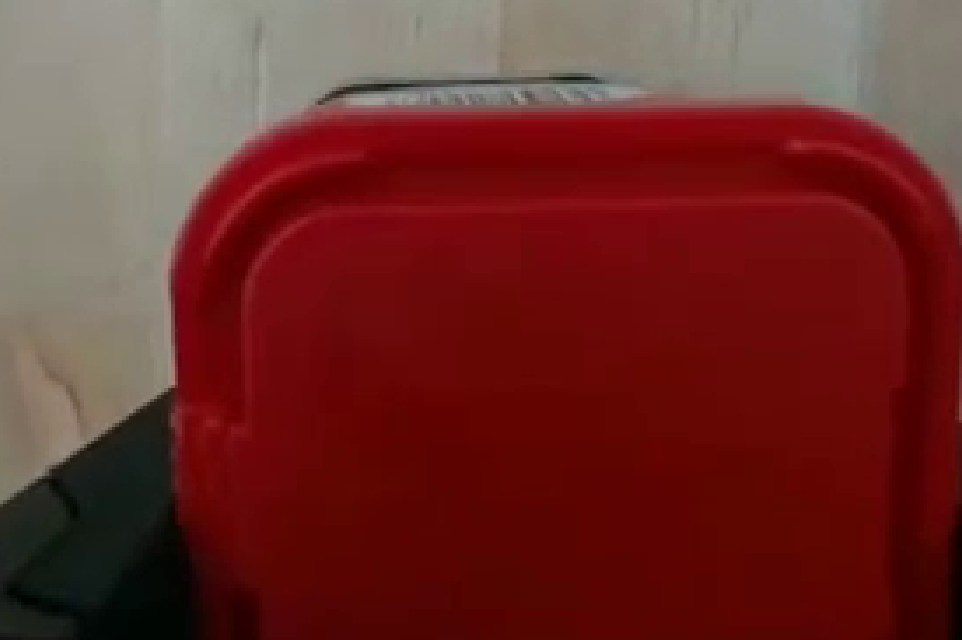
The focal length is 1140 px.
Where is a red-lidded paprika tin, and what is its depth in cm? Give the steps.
Pixel: (568, 316)
Opposite edges: (176, 442), (956, 442)
Size in the image = 956 - 176 = 780 px
Actual size ≈ 4.8 cm
Distance from the camera = focal length · actual size / size in the image = 1140 · 4.8 / 780 = 7.0 cm
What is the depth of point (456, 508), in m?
0.070
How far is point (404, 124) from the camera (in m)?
0.069
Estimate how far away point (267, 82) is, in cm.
14.3
